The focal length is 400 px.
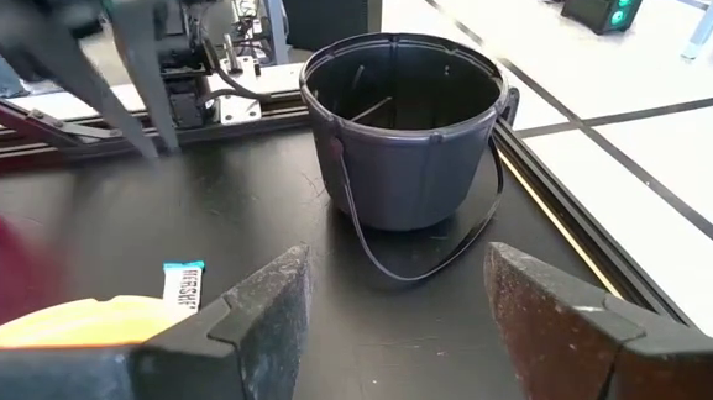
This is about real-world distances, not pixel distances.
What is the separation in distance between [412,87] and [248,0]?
8.634ft

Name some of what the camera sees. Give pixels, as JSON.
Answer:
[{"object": "black bucket", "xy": [405, 126]}]

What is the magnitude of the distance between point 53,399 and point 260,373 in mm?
35

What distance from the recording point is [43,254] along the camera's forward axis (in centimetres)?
38.4

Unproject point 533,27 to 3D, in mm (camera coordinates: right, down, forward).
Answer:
(1324, -1292, 2975)

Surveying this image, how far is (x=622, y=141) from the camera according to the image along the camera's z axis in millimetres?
1929

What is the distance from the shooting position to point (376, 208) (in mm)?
348

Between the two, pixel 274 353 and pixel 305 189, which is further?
pixel 305 189

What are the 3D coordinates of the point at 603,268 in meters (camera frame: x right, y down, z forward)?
(0.220, 0.061, 0.353)

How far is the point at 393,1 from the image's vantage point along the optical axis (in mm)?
3374

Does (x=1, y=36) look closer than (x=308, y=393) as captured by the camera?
Yes

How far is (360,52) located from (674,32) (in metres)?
3.523

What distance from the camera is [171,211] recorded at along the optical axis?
0.422 meters

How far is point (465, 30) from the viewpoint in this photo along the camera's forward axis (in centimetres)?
294.7

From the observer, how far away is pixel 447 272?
0.361 meters

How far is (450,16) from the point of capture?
3148 millimetres

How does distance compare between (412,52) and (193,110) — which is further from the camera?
(193,110)

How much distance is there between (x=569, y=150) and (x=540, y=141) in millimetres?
132
